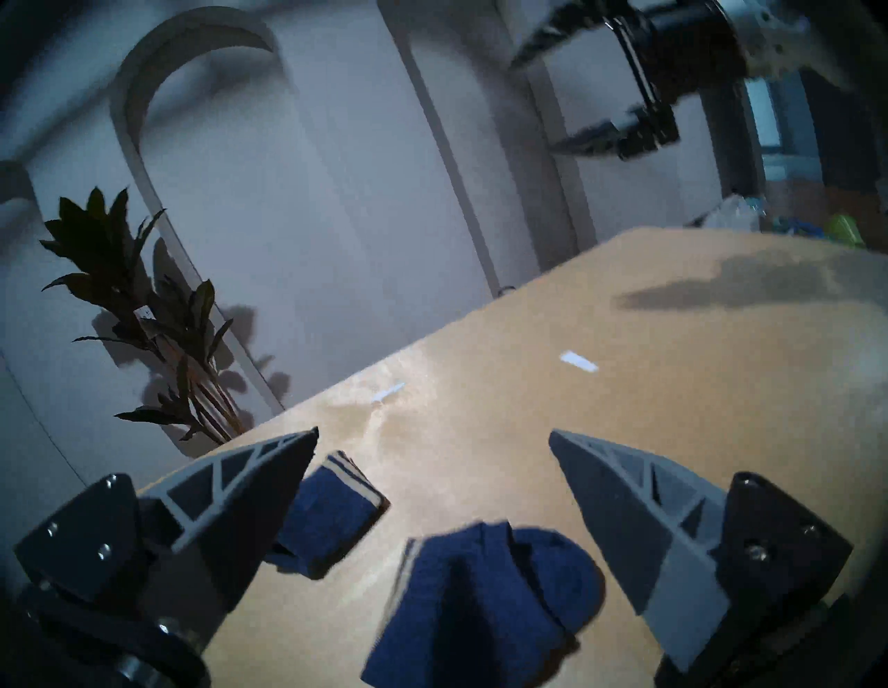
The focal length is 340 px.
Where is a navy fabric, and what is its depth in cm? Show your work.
Pixel: (334, 507)
Edge pixels: (279, 568), (363, 475)
Apparent size = sqrt((363 - 279)^2 + (568 - 475)^2) = 125 px
Real size ≈ 9.1 cm
Depth = focal length * real size / apparent size = 340 * 9.1 / 125 = 24.8 cm
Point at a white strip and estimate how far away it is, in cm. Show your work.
Pixel: (569, 357)
Edge pixels: (561, 353), (598, 368)
Apparent size = sqrt((598 - 561)^2 + (368 - 353)^2) = 40 px
Real size ≈ 4.0 cm
Depth = focal length * real size / apparent size = 340 * 4.0 / 40 = 34.0 cm
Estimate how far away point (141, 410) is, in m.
1.17
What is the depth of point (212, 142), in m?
1.38
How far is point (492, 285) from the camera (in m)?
2.06
